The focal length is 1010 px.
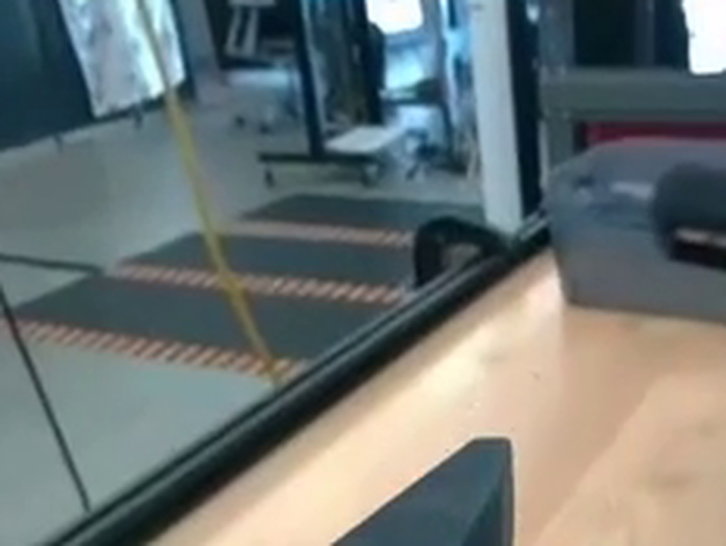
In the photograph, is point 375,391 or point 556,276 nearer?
point 375,391

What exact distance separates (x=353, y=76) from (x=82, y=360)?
2.41m

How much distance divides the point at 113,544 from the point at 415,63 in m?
4.72

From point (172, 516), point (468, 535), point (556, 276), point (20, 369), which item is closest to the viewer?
point (468, 535)

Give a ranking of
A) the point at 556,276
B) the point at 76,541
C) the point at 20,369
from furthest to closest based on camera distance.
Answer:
the point at 20,369 > the point at 556,276 > the point at 76,541

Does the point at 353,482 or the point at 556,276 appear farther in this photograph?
the point at 556,276

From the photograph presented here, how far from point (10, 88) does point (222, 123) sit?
1.04 metres

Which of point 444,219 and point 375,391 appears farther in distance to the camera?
point 444,219

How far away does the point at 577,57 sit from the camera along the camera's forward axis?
253.8 cm

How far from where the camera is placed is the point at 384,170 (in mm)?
4663

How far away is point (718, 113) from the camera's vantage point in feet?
7.39

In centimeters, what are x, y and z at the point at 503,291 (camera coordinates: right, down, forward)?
(9.9, 1.3, 69.9)

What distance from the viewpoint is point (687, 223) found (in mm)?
366

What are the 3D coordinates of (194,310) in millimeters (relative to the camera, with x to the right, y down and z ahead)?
(-502, 122, 3345)

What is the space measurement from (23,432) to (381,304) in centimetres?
101.5

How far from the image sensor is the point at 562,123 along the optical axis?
8.536 feet

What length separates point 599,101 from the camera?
7.974 feet

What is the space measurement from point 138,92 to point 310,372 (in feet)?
19.38

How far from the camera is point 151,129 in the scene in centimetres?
611.4

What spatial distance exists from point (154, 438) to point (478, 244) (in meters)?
1.90

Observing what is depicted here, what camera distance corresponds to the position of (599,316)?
2.071 ft

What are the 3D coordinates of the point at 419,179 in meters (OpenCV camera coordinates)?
(0.263, -0.407, 4.517)

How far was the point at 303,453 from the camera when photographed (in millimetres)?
518
